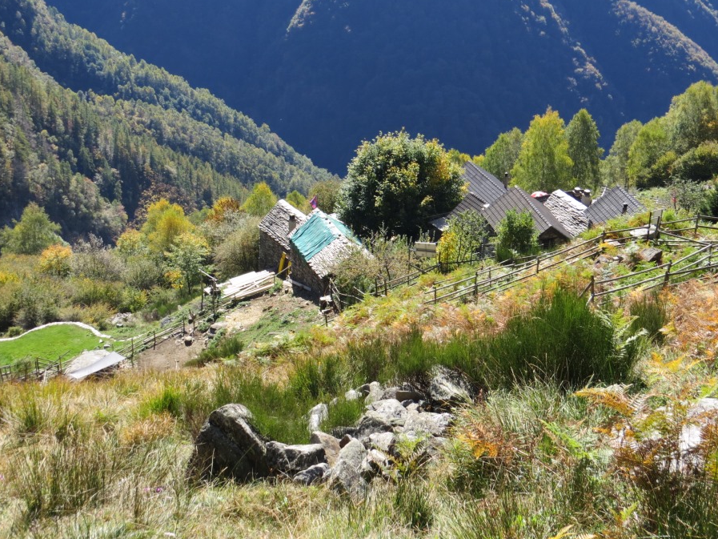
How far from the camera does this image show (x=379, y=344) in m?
8.15

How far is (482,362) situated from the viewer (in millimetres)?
6022

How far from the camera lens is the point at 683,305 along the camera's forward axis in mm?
7235

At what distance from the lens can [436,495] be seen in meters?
3.84

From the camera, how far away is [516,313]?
6691mm

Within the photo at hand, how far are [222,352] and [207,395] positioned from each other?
1089 centimetres

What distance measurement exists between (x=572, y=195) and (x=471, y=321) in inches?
1434

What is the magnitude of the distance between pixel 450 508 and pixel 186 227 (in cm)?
6737

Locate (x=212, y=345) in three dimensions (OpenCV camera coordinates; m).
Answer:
(-5.37, 2.78, 19.35)

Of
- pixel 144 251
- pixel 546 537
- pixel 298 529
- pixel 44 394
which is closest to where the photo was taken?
pixel 546 537

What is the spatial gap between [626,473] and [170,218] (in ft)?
228

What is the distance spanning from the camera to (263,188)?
216 feet

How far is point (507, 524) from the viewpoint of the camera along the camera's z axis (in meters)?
2.98

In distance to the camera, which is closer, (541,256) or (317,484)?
(317,484)

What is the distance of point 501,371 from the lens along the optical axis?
5.71m

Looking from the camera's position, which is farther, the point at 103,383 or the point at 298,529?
the point at 103,383

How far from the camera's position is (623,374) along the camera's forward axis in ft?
17.4

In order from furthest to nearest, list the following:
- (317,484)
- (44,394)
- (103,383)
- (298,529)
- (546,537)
1. (103,383)
2. (44,394)
3. (317,484)
4. (298,529)
5. (546,537)

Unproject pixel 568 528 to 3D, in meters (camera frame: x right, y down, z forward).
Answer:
(1.06, 1.31, 2.68)

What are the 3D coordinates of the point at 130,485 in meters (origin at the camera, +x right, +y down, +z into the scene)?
(-1.64, 1.55, 3.81)

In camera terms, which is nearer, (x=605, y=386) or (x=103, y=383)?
(x=605, y=386)

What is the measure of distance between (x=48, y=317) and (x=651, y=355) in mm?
40324

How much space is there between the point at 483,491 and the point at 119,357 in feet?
67.8
